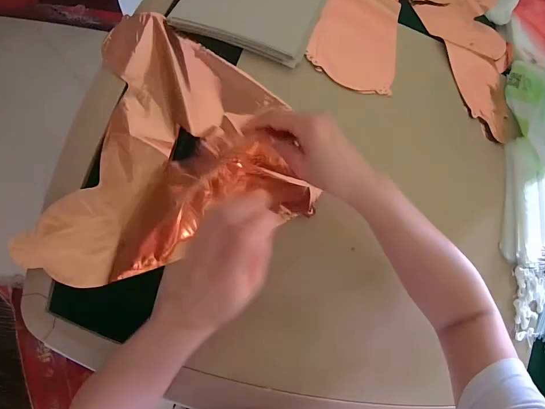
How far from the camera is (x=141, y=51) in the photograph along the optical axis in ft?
1.46

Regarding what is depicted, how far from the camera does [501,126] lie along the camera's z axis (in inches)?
20.85

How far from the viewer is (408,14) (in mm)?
552

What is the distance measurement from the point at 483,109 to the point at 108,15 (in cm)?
136.6

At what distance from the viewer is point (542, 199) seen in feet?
1.61

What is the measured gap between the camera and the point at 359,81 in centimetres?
49.0

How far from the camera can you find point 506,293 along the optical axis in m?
0.47

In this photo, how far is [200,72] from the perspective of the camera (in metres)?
0.43

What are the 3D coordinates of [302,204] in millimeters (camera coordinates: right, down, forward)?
(37, 1, 439)

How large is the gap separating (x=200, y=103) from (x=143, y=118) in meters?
0.08

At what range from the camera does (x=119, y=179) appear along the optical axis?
0.42 meters

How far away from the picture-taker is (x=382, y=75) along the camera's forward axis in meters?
0.50

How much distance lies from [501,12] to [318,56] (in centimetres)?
48.2

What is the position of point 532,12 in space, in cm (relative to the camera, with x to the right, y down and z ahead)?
(59.4, -42.7, 55.5)

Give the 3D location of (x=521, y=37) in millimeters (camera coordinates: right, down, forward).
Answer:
(533, -349, 557)
